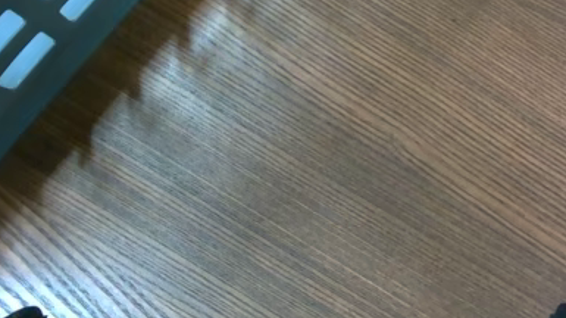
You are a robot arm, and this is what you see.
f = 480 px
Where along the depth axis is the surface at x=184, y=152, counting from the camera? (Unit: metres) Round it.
0.24 metres
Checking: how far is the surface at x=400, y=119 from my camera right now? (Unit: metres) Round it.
0.23 metres
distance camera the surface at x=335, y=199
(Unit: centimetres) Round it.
23 centimetres
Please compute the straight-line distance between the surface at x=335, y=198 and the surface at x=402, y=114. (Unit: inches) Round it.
2 inches
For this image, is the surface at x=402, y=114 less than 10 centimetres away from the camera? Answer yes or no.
no
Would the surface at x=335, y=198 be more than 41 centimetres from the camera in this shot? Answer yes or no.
no
